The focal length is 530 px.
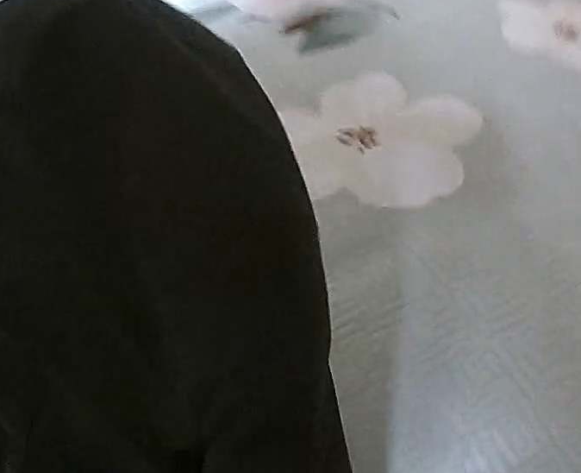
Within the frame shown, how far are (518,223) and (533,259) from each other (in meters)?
0.035

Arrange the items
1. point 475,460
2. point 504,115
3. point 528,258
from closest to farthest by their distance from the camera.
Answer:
point 475,460 → point 528,258 → point 504,115

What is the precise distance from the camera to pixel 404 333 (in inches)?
13.51

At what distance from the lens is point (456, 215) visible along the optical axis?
1.326ft

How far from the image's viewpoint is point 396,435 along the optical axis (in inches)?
11.66

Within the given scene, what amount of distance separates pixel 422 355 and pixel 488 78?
332 mm

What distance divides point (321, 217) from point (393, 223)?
2.29 inches

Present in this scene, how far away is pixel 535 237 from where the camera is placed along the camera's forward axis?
37.5 cm

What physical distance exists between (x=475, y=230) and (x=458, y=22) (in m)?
0.355

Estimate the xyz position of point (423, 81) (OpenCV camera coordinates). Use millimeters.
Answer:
(139, -164, 534)

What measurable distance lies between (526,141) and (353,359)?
0.265 meters

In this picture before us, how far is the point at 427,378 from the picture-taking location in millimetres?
317

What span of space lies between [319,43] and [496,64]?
0.212m

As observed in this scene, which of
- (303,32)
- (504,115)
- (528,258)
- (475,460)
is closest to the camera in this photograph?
(475,460)

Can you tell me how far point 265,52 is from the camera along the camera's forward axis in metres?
0.642

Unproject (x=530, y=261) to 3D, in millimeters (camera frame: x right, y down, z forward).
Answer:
(173, 12, 361)

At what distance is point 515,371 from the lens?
307 mm

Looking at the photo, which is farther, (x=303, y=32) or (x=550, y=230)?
(x=303, y=32)

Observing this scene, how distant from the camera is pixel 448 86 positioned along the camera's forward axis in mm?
521

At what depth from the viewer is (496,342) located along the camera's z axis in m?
0.324

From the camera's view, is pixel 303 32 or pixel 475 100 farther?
pixel 303 32

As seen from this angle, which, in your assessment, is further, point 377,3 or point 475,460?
point 377,3

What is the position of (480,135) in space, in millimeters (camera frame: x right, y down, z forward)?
(172, -96, 462)
